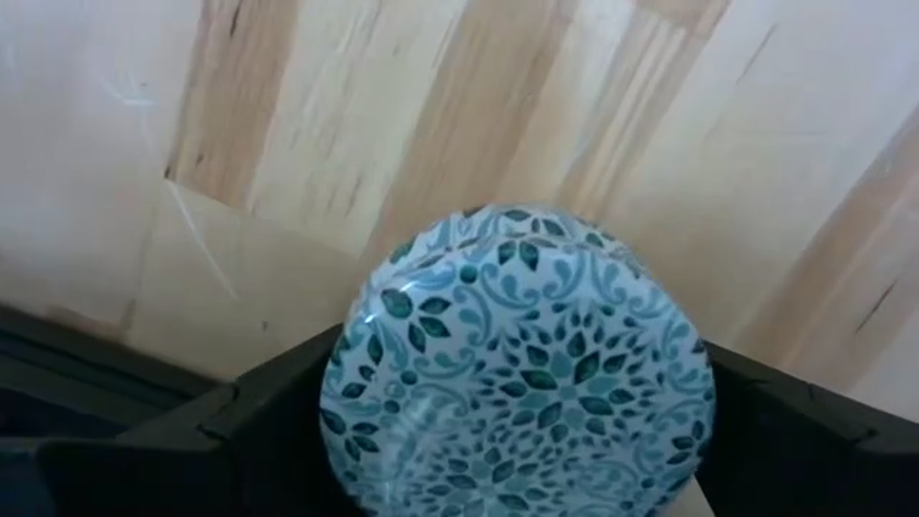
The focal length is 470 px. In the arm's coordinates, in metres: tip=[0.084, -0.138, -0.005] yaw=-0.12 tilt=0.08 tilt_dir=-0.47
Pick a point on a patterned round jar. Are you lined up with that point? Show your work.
Patterned round jar: pixel (519, 376)
Spot straight below the gripper: (506, 343)
Error right in the picture ≈ -0.004 m
Error up in the picture ≈ 0.017 m, after correcting for the viewing angle (in raw pixels, the point is below the landing spot)
Picture right, in the arm's axes = (cos(yaw), sin(yaw)) = (cos(-0.12), sin(-0.12)) = (0.993, -0.120)
Picture up, in the arm's axes = (-sin(yaw), cos(yaw)) = (0.120, 0.993)
Move = error right * picture right + error up * picture up = -0.004 * (0.993, -0.120) + 0.017 * (0.120, 0.993) = (-0.002, 0.017) m
Target = tip + move = (0.084, -0.138) + (-0.002, 0.017) = (0.082, -0.121) m
Length of the move = sqrt((-0.002)^2 + 0.017^2) = 0.017 m
Lined up (within 0.02 m)? 0.017 < 0.02, so yes
